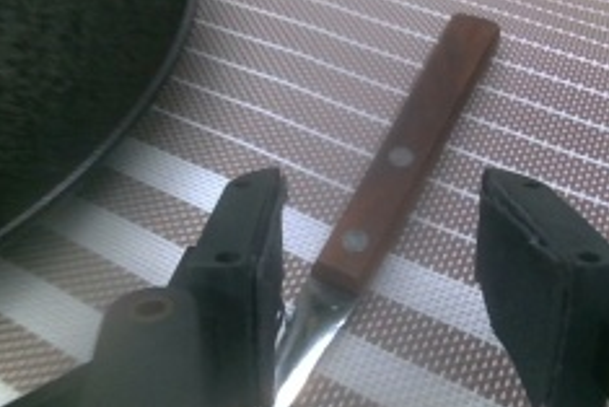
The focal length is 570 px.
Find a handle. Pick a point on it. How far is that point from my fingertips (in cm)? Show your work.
Where the fingertips would meet: at (375, 211), depth ≈ 11.2 cm
Handle: at (382, 200), depth ≈ 13.6 cm
Forward = object depth − fingertip depth = 13.6 − 11.2 = 2.4 cm
Right of the fingertips ≈ 0.4 cm
Down from the fingertips ≈ -0.1 cm
Distance = √(forward² + right² + down²) = √(2.4² + 0.4² + (-0.1)²) = 2.4 cm
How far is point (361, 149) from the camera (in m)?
0.16
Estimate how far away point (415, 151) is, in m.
0.14
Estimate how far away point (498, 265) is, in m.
0.09
